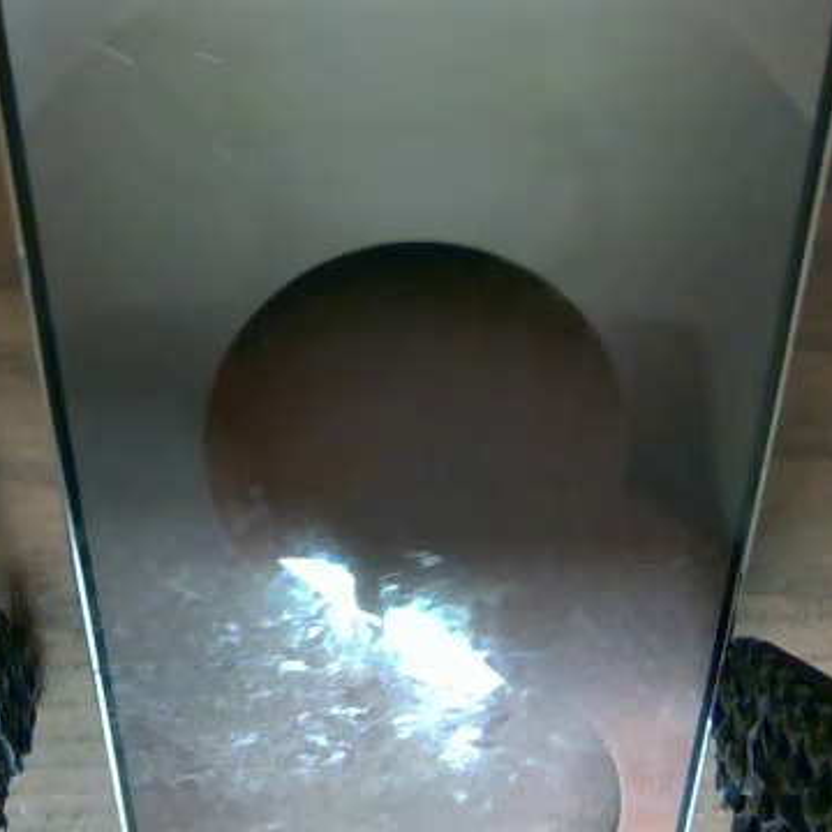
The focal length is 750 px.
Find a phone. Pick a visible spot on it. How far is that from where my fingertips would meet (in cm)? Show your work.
Where the fingertips would meet: pixel (376, 682), depth: about 9.5 cm
Phone: pixel (417, 223), depth: about 7.6 cm
Ahead = object depth - fingertip depth = 7.6 - 9.5 = -1.9 cm
Right of the fingertips: about 0.4 cm
Down from the fingertips: about -5.3 cm
Distance = sqrt(ahead^2 + right^2 + down^2) = sqrt((-1.9)^2 + 0.4^2 + (-5.3)^2) = 5.6 cm
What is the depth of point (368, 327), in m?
0.080
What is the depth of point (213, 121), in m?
0.072
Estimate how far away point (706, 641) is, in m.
0.094
